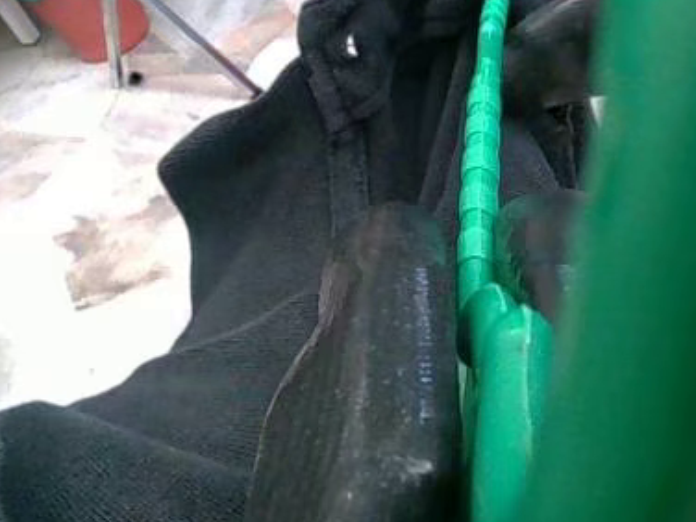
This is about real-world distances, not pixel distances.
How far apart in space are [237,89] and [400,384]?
1.535m

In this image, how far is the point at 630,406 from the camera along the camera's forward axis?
2.46 inches

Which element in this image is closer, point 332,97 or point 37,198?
point 332,97

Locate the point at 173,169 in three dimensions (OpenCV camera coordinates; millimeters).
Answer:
(-47, -25, 208)

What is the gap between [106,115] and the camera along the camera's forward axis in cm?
163.7

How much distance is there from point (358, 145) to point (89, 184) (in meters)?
1.422

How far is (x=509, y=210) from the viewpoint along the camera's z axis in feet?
0.308

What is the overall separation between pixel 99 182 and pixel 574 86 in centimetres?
144.6

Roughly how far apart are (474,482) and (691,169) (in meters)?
0.034

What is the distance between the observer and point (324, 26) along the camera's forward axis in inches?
6.78

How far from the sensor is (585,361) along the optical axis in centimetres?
6.5

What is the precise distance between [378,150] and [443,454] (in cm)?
12.6

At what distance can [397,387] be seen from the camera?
69mm

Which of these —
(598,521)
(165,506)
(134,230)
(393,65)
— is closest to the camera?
(598,521)

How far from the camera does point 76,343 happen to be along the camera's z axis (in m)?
1.269

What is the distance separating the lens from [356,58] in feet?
0.577

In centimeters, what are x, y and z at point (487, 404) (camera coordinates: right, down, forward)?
(1.3, 1.4, 7.2)

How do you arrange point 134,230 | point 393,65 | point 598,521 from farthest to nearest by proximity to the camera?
point 134,230 → point 393,65 → point 598,521

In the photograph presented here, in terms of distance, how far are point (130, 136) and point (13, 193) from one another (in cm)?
25.6

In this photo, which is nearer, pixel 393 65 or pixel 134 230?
pixel 393 65

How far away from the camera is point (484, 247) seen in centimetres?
9.2

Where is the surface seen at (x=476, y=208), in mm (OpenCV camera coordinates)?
(18, -7, 102)
